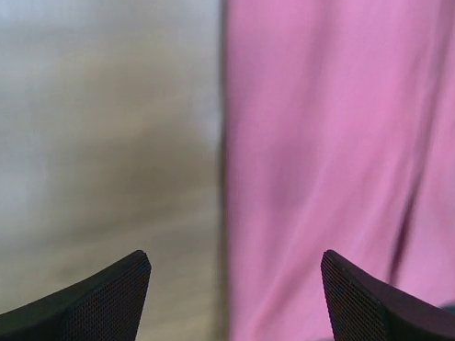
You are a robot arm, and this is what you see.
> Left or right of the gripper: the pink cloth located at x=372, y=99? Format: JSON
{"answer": "right"}
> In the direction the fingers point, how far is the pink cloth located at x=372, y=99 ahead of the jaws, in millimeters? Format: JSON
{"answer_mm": 104}
